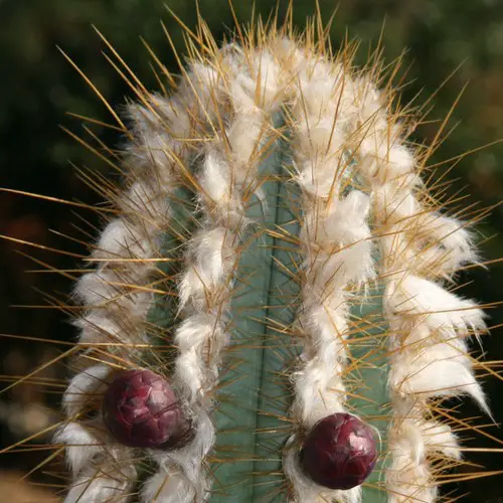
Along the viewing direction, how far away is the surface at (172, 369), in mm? 309
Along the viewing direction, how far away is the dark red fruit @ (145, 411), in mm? 293
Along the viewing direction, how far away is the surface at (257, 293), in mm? 310
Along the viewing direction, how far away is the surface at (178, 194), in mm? 326
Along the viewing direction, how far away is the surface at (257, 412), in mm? 305
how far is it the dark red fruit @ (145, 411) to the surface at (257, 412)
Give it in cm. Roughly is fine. 3
